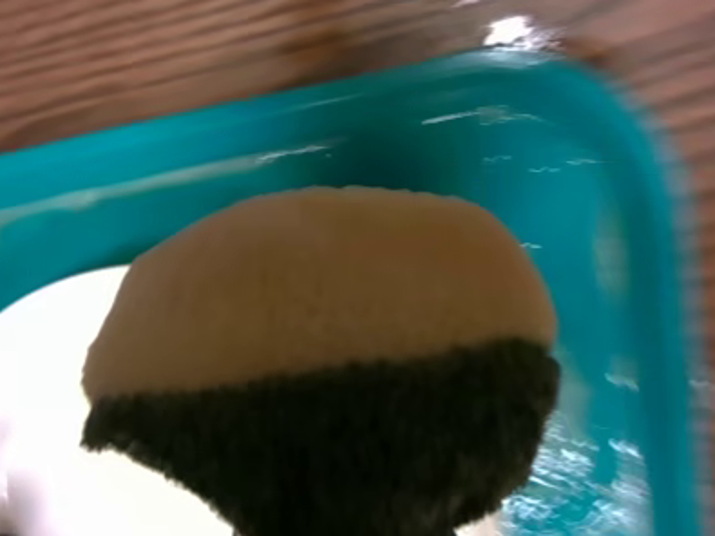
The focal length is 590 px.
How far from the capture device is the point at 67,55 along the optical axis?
0.167m

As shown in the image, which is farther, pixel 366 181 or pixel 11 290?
pixel 11 290

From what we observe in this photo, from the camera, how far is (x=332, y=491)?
65mm

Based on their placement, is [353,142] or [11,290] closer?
[353,142]

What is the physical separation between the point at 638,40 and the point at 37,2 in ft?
0.532

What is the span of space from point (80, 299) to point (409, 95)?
11.8 centimetres

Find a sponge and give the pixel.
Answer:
[326, 337]

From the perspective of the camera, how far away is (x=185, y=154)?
0.551 ft

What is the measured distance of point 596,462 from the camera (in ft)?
0.585

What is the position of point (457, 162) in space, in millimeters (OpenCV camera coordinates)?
(27, -29, 160)

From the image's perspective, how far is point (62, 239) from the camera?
0.181 metres

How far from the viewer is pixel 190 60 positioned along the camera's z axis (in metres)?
0.163

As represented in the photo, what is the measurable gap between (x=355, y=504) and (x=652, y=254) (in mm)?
128

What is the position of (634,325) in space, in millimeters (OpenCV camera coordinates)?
(78, 16, 164)

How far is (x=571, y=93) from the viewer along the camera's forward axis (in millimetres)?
151

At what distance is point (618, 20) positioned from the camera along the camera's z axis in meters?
0.146

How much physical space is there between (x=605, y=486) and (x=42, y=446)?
186mm
